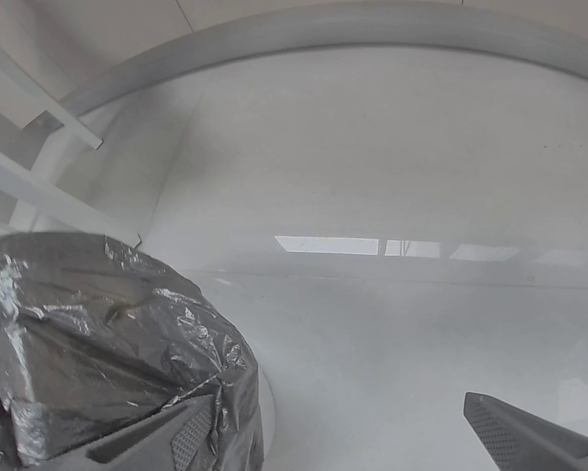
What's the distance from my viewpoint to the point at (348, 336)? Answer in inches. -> roughly 10.2 inches
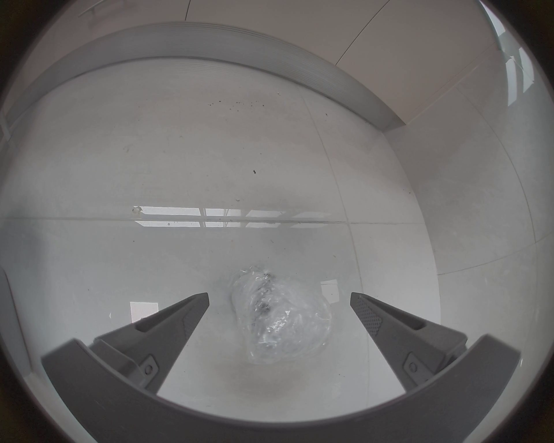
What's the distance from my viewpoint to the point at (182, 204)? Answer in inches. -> roughly 5.2 inches
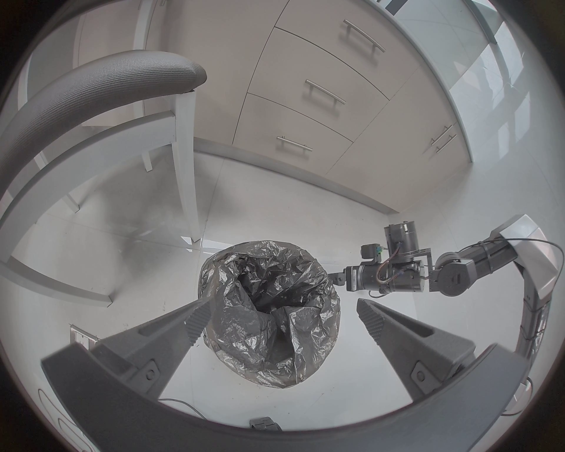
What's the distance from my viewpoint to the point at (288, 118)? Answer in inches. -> roughly 18.7 inches
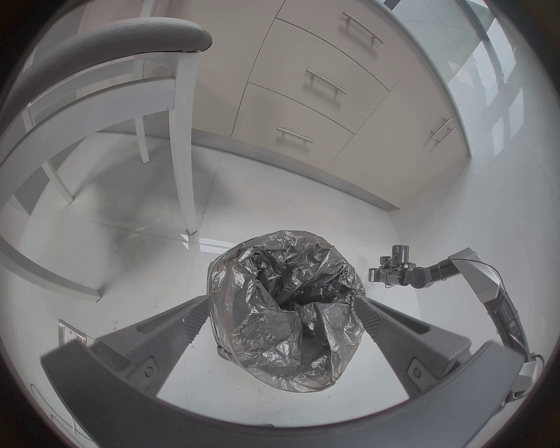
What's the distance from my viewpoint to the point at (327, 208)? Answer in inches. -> roughly 29.3 inches
